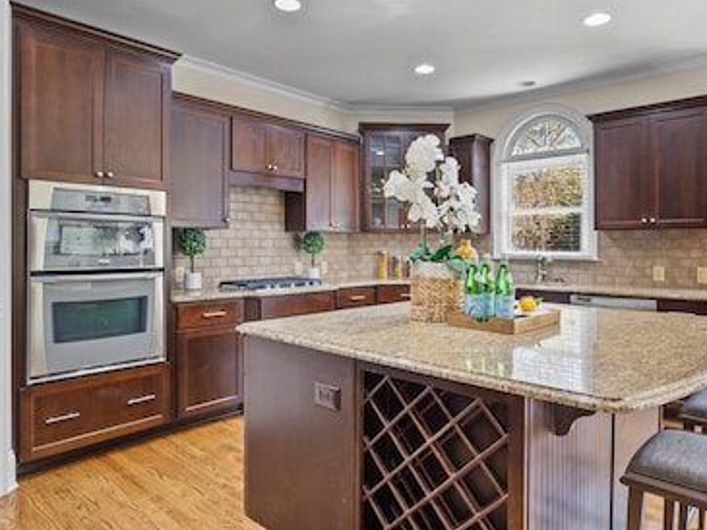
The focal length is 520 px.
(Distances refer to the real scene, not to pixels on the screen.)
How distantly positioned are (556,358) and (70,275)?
2547 mm

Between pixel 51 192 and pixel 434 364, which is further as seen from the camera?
pixel 51 192

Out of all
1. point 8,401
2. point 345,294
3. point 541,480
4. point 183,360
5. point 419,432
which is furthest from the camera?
point 345,294

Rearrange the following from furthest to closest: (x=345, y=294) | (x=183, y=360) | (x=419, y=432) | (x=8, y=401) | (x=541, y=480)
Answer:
(x=345, y=294)
(x=183, y=360)
(x=8, y=401)
(x=419, y=432)
(x=541, y=480)

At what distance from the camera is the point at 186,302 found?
11.4 feet

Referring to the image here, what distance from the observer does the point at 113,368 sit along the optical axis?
3.13 m

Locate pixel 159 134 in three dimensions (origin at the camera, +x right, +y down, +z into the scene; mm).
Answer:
(-1215, -832, 3295)

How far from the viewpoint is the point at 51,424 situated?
9.50 ft

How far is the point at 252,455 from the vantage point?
7.20 ft

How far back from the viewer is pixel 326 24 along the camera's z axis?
330 centimetres

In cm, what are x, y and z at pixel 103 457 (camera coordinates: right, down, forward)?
(-145, 112, 313)

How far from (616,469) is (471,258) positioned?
992 mm

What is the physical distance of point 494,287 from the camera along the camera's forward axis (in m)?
2.08

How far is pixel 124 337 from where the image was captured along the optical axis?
10.4 feet

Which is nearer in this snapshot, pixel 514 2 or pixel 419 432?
pixel 419 432

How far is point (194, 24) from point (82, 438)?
2608mm

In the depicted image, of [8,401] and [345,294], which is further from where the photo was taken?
[345,294]

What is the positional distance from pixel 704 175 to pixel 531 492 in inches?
132

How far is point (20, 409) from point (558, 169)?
4.46 metres

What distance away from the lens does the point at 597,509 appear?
1.86 meters

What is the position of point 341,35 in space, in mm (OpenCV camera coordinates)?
(-71, -1574, 3487)

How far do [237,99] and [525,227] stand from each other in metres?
2.96

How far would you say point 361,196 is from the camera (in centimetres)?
508
